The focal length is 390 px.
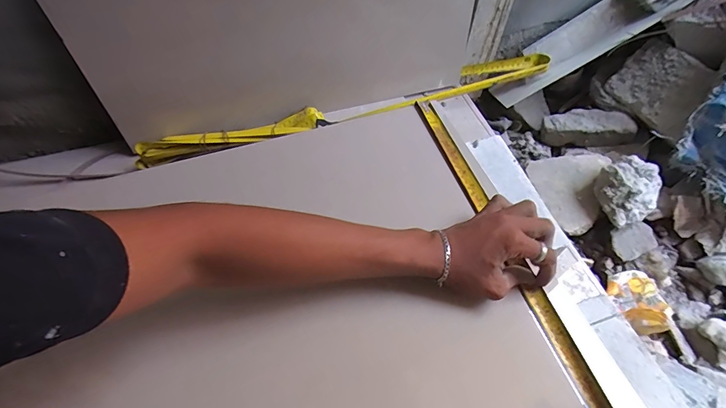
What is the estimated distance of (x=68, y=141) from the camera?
2.068 ft

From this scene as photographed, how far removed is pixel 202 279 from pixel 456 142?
1.333ft

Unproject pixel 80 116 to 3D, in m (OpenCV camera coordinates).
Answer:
(-0.438, -0.136, 0.602)

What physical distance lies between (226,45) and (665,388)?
2.683 ft

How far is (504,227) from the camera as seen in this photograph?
0.404 metres

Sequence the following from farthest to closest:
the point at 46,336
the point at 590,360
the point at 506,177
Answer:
the point at 506,177
the point at 590,360
the point at 46,336

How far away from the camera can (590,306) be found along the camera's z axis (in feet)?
1.447

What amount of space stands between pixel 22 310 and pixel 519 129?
2.706ft

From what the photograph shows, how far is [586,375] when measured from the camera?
390 mm

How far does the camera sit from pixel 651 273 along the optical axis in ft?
2.084

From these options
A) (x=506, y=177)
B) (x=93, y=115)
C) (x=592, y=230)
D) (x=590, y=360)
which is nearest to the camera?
(x=590, y=360)

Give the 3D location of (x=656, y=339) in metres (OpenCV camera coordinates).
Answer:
(0.454, 0.210, 0.602)

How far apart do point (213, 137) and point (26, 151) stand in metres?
0.300

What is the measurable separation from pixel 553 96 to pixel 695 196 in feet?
1.042

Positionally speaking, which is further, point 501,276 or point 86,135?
point 86,135

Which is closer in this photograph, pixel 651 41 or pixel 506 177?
pixel 506 177

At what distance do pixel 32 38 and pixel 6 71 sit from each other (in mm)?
67

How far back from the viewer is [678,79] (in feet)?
2.186

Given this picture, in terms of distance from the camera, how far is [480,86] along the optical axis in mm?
708

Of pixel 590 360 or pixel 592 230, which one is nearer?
pixel 590 360

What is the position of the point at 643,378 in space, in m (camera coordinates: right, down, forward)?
(0.289, 0.180, 0.401)

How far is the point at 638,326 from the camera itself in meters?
0.575

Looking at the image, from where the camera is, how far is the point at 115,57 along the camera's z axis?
0.634 metres
